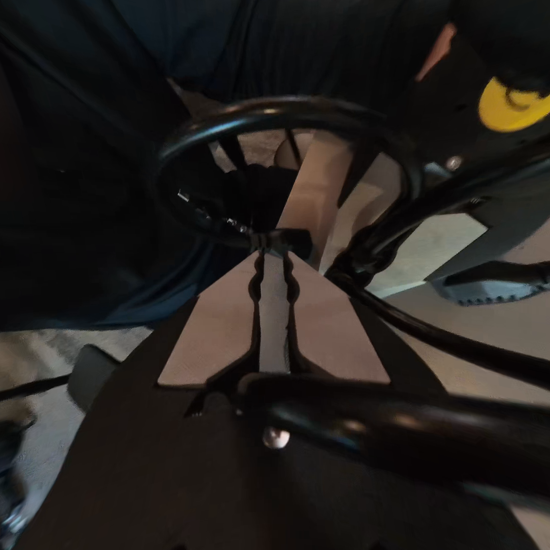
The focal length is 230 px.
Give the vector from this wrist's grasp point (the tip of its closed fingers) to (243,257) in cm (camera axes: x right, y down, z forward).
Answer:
(-5.6, -1.8, 25.9)

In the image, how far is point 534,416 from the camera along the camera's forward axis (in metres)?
0.038

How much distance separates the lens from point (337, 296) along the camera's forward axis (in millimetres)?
97

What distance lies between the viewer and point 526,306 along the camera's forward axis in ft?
0.577

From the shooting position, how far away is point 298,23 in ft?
0.688

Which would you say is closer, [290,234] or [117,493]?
[117,493]

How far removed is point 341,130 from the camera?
0.255ft

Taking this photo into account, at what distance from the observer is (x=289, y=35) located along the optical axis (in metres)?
0.218

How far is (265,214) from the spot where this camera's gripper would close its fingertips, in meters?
0.291

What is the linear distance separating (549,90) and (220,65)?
0.980ft

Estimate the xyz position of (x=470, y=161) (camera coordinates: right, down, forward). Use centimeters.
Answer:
(9.2, -5.3, 10.9)

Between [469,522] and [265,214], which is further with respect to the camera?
[265,214]

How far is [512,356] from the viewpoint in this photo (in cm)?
6.9

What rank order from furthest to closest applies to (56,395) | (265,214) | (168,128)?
(56,395), (265,214), (168,128)

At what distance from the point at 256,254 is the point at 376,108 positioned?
0.579 feet

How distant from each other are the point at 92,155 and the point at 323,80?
24.5cm

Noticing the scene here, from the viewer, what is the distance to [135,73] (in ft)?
0.808

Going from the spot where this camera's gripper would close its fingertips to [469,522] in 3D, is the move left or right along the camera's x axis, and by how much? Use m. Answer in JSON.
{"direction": "right", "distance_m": 0.033}

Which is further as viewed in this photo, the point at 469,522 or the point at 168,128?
the point at 168,128

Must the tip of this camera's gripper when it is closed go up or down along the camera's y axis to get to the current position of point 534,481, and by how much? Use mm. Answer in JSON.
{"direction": "down", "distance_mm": 44}

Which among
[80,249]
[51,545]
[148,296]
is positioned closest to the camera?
[51,545]

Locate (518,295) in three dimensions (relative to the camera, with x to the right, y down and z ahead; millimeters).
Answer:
(157, 13, 149)

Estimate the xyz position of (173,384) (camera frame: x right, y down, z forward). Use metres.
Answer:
(-0.028, 0.030, 0.063)

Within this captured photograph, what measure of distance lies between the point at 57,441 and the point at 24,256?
1783 millimetres

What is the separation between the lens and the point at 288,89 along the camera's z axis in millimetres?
248

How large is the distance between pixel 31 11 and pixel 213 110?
0.867ft

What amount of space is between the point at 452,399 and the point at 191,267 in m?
0.352
